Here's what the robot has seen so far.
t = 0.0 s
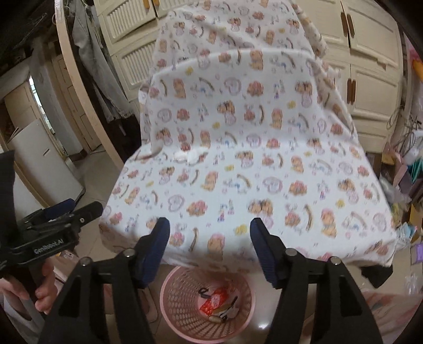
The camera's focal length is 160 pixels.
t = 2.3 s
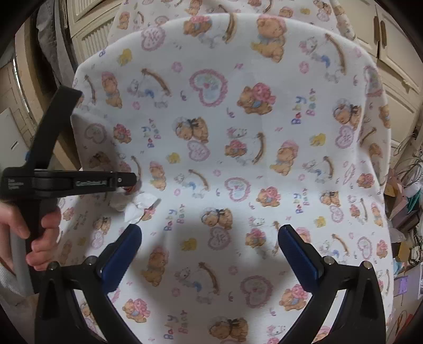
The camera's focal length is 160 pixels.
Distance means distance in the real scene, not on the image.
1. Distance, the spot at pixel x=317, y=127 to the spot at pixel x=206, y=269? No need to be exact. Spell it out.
seven inches
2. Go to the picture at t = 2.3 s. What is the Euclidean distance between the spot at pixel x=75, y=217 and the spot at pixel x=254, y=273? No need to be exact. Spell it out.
eleven inches
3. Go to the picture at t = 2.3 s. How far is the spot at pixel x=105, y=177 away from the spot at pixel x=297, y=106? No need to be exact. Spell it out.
seven inches
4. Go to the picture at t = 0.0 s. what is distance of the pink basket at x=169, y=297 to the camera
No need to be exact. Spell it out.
fourteen inches
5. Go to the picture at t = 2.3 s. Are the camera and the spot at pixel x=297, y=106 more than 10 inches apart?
no
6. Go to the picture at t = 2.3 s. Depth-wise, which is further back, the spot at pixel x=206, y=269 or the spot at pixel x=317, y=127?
the spot at pixel x=206, y=269
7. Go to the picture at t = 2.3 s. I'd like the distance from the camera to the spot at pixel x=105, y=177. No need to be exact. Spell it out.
five inches
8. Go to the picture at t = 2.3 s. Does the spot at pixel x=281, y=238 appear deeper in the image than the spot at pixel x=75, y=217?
no
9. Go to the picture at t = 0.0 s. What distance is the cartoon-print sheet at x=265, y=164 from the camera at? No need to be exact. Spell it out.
twelve inches
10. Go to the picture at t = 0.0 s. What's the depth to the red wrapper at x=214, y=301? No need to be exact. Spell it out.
eighteen inches
